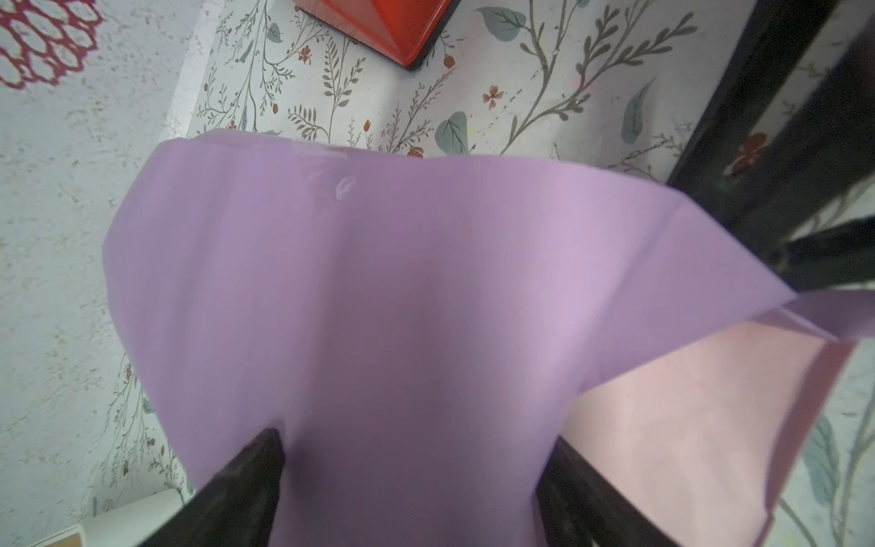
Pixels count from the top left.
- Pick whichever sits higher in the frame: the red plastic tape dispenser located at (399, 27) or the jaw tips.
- the red plastic tape dispenser located at (399, 27)
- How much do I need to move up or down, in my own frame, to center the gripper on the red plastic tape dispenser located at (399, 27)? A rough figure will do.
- up: 0.12 m
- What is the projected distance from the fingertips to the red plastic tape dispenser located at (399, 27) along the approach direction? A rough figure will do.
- 0.13 m
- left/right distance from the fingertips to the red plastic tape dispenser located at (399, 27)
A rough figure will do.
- left: 0.01 m
